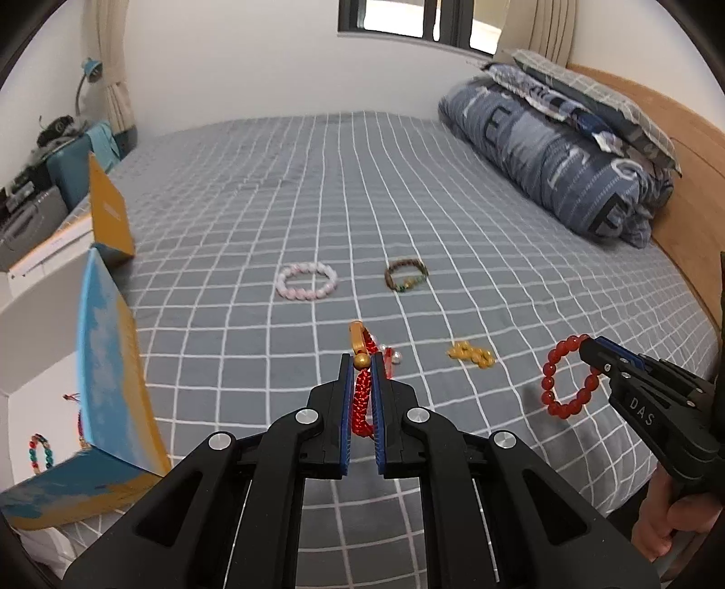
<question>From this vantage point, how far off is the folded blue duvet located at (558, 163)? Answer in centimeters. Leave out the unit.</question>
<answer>50.4</answer>
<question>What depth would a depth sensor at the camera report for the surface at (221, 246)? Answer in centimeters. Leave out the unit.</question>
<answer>40.2</answer>
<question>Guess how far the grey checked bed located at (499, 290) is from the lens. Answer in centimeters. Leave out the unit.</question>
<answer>35.6</answer>
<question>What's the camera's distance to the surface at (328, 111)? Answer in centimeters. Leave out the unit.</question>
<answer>97.7</answer>
